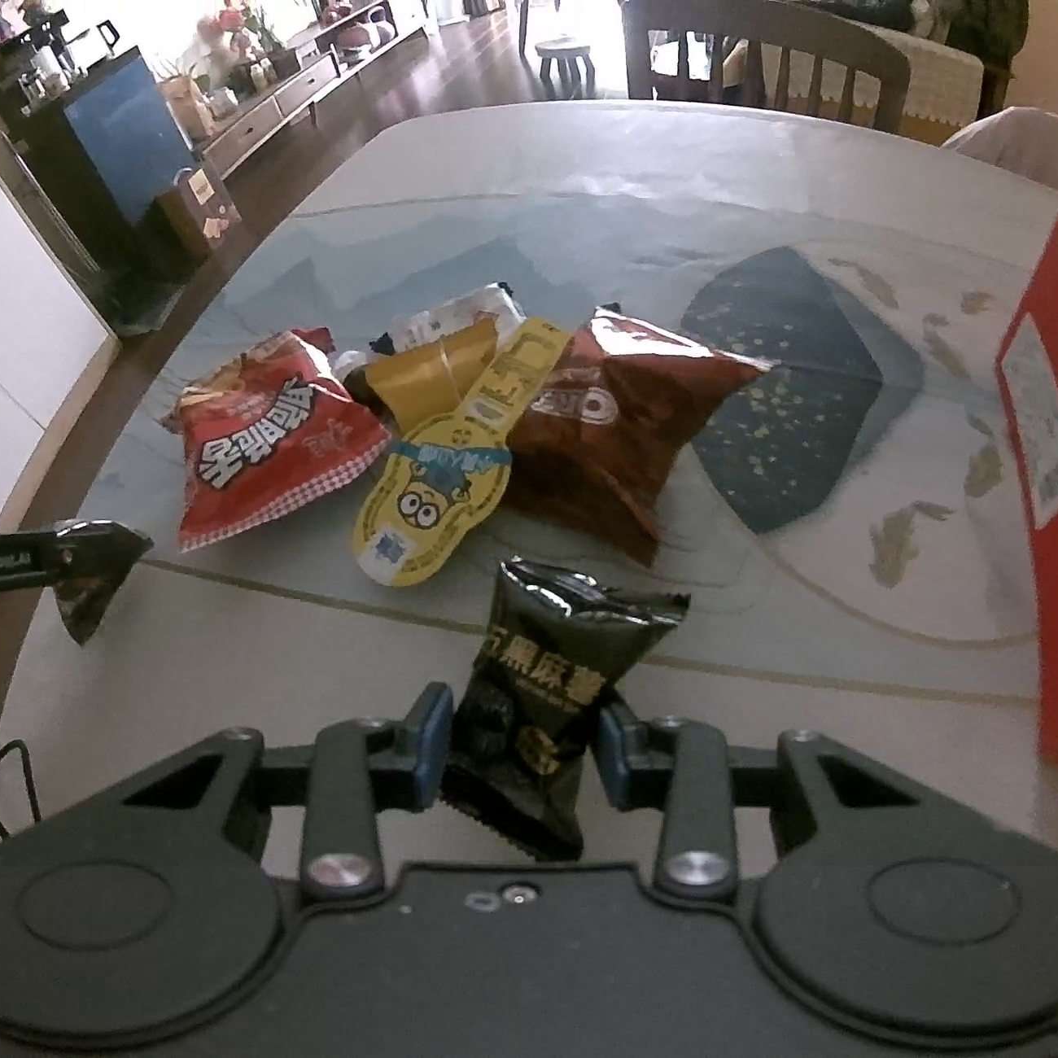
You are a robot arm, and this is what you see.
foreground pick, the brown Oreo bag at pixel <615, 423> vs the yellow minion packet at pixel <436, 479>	brown Oreo bag
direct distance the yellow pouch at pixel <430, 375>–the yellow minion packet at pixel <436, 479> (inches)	1.7
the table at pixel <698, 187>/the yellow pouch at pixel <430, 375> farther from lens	table
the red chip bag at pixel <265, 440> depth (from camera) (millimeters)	240
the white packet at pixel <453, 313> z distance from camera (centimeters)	27.3
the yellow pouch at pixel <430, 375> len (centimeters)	5.1
